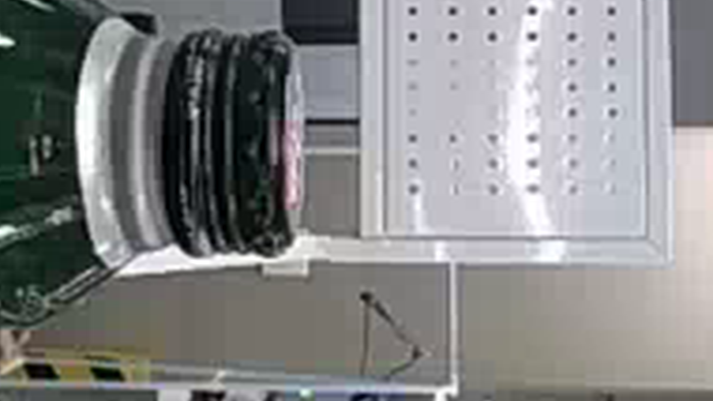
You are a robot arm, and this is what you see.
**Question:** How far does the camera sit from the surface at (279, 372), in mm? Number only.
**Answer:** 2138

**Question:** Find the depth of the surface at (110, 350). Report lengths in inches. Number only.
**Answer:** 84.2

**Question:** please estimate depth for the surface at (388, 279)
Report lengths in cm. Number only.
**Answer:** 216.3

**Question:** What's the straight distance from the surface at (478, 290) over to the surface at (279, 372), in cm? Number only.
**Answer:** 55.7

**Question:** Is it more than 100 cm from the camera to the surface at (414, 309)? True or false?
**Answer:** true

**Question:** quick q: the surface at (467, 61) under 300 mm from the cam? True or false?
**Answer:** false

